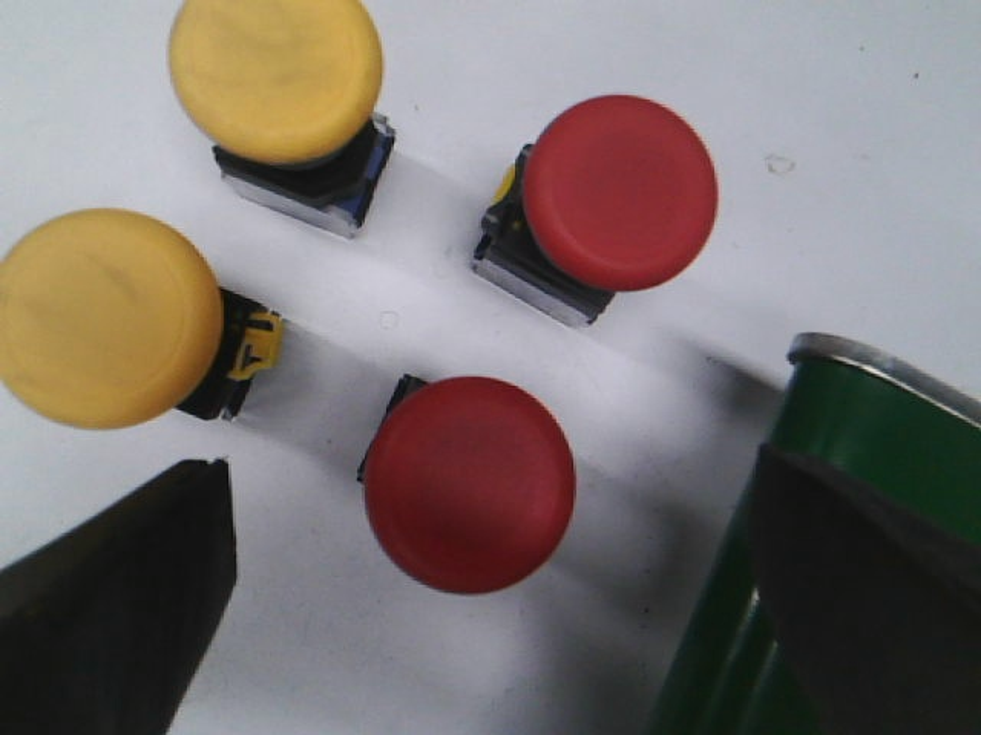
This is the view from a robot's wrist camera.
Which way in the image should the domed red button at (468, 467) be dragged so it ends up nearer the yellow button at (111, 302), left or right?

left

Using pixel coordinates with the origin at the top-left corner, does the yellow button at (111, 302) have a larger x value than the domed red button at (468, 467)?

no

